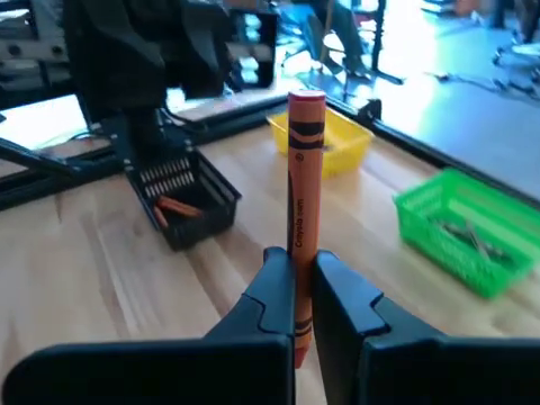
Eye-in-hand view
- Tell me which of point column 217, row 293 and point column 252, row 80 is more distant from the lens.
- point column 217, row 293
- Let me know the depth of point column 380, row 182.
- 559 mm
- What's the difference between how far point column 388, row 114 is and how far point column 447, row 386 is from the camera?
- 2680 mm
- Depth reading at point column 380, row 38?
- 3186 mm
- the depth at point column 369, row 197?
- 530 mm
